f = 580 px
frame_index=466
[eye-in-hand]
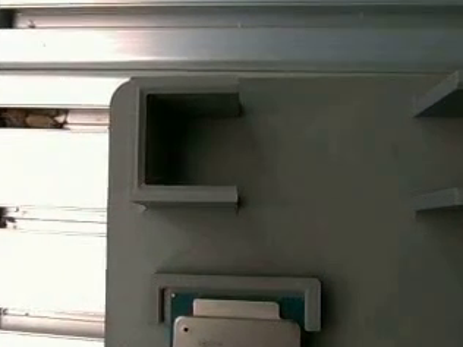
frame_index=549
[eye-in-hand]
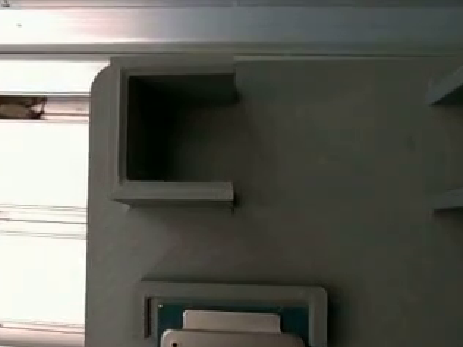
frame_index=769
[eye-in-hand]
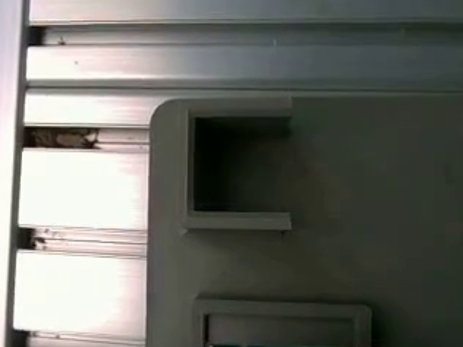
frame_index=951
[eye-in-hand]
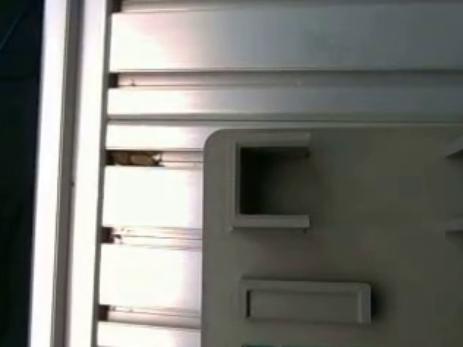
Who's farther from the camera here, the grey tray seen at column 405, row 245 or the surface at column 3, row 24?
surface at column 3, row 24

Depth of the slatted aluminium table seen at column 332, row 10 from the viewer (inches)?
11

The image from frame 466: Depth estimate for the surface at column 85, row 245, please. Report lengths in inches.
8

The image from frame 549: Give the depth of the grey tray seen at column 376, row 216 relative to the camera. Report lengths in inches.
7

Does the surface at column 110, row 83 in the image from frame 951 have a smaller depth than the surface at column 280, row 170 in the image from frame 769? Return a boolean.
False

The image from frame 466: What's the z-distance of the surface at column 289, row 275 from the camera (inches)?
8

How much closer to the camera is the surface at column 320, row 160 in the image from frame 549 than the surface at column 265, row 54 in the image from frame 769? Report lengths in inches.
1

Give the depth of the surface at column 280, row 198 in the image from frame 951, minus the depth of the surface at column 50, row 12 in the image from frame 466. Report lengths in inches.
2

